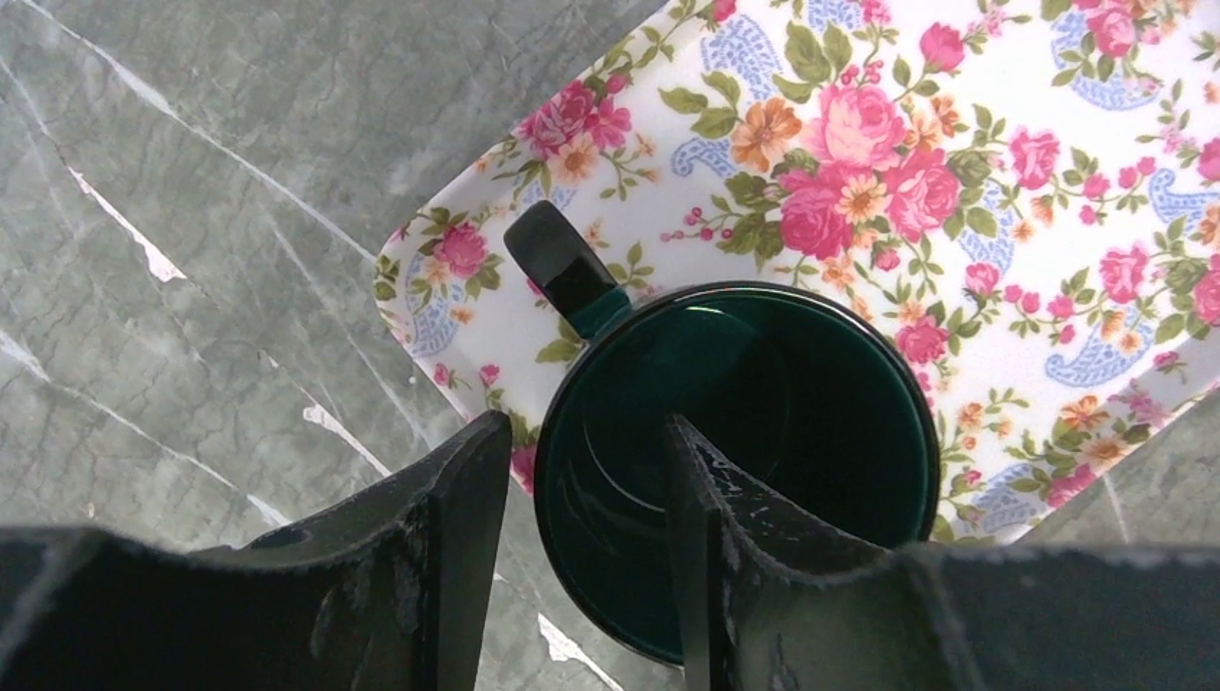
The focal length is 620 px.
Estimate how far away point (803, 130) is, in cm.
20.9
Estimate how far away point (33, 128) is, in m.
0.20
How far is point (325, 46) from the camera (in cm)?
20.5
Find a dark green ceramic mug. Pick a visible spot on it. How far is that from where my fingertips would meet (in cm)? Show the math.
Where the fingertips would meet: pixel (582, 422), depth: about 14.9 cm
Dark green ceramic mug: pixel (743, 353), depth: about 18.3 cm
Ahead = object depth - fingertip depth = 18.3 - 14.9 = 3.4 cm
Right of the fingertips: about 4.6 cm
Down from the fingertips: about -1.6 cm
Distance = sqrt(ahead^2 + right^2 + down^2) = sqrt(3.4^2 + 4.6^2 + (-1.6)^2) = 5.9 cm
